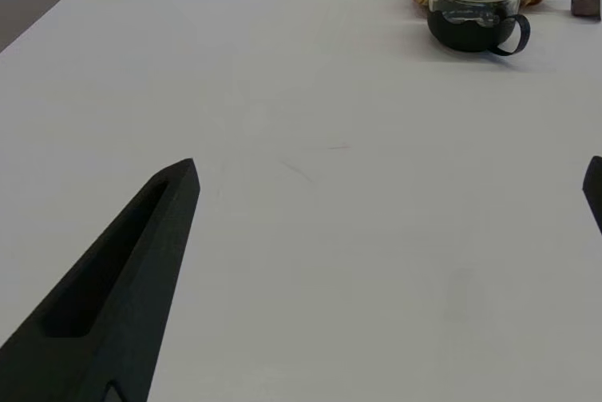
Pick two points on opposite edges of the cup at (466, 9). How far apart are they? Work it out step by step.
Actual size ≈ 7.1 cm
Opposite edges: (429, 7), (517, 12)
Size in the image = √((517 - 429)² + (12 - 7)²) = 88 px
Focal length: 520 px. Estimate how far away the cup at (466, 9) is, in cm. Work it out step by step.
Distance from the camera = focal length × actual size / size in the image = 520 × 7.1 / 88 = 42.0 cm
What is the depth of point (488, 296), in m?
0.244
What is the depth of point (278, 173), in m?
0.312
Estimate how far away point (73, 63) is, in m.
0.410
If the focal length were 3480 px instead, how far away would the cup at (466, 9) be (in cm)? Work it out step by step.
Distance from the camera = focal length × actual size / size in the image = 3480 × 7.1 / 88 = 280.8 cm
